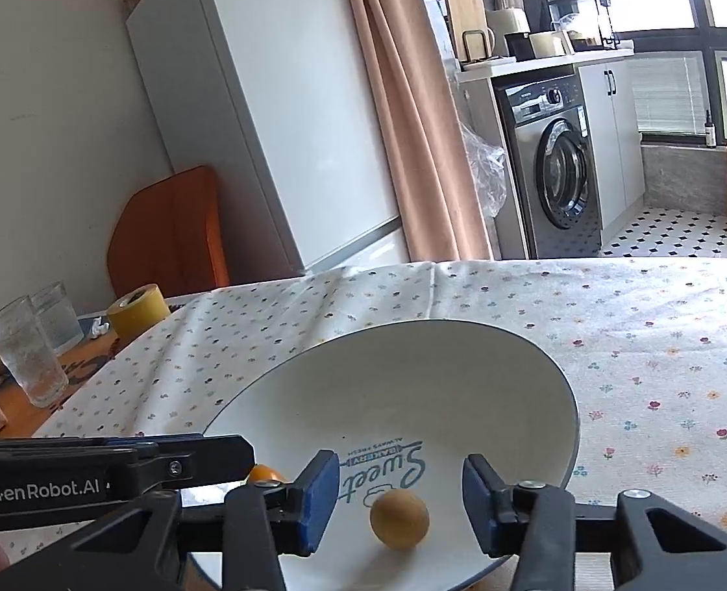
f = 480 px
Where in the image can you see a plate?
(450,373)
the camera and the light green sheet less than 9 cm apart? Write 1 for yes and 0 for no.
I can't tell, because I don't see any light green sheet.
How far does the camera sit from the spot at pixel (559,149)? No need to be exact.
That's 168 cm.
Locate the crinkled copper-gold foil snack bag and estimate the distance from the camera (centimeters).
The camera can't see the crinkled copper-gold foil snack bag from here.
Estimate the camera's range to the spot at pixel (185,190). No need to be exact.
119 cm, roughly.
